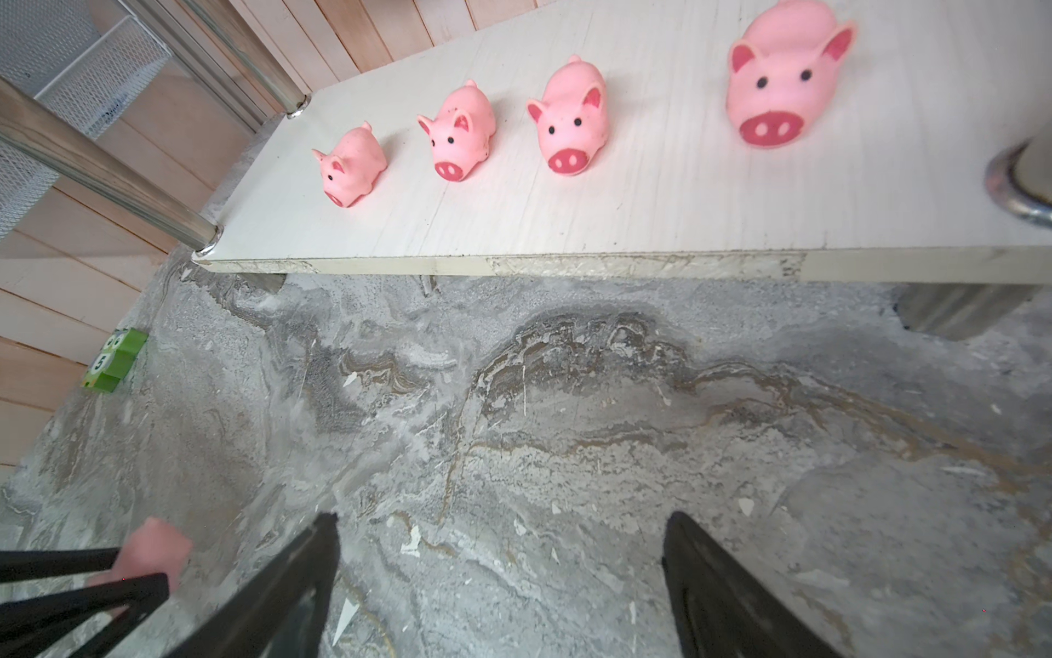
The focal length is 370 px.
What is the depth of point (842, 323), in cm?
15.8
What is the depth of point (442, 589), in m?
0.178
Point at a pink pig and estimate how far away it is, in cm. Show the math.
Pixel: (787, 56)
Edge pixels: (736, 41), (829, 101)
Size in pixels = sqrt((829 - 736)^2 + (101 - 41)^2) = 111 px
Actual size ≈ 3.6 cm
Distance = focal length * actual size / size in pixels = 370 * 3.6 / 111 = 12.0 cm
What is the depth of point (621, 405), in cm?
18.2
